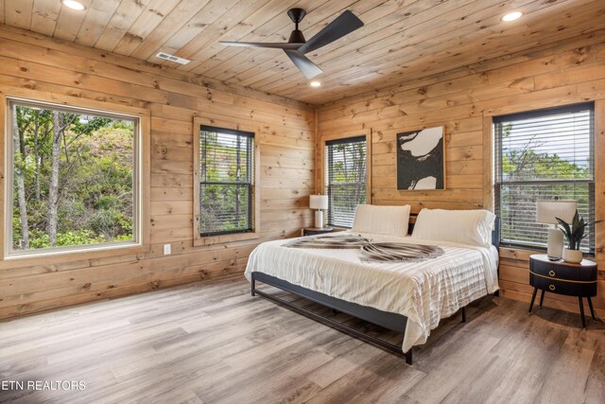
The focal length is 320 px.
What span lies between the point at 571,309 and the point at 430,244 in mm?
1397

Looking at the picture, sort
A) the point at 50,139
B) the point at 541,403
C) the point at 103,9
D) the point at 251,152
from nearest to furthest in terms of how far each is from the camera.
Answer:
the point at 541,403
the point at 103,9
the point at 50,139
the point at 251,152

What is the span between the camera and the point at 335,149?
546 centimetres

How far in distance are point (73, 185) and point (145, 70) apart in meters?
1.51

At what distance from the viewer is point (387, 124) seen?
15.3 ft

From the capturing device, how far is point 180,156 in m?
4.04

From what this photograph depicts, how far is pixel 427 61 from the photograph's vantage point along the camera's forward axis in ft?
12.2

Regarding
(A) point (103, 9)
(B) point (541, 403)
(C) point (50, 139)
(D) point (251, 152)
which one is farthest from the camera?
(D) point (251, 152)

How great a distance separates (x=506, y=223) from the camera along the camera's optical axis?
144 inches

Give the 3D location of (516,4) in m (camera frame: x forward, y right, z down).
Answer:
(2.57, 1.70, -1.56)

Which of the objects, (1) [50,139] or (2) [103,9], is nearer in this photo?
(2) [103,9]

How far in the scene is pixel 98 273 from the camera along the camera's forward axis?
3465mm

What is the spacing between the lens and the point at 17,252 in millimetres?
3100

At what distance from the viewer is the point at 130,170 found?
148 inches

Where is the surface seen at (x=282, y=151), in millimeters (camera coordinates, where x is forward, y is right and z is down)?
(5141, -322, -793)

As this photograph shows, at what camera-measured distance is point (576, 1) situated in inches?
99.7

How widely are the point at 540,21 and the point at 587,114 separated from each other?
3.41 feet

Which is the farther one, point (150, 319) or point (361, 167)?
point (361, 167)

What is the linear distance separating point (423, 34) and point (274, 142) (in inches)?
102

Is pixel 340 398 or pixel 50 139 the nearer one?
pixel 340 398

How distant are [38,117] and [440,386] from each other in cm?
414

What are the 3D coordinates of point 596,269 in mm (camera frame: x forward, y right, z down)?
(2889, 2619, 597)

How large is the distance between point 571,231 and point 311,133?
378cm
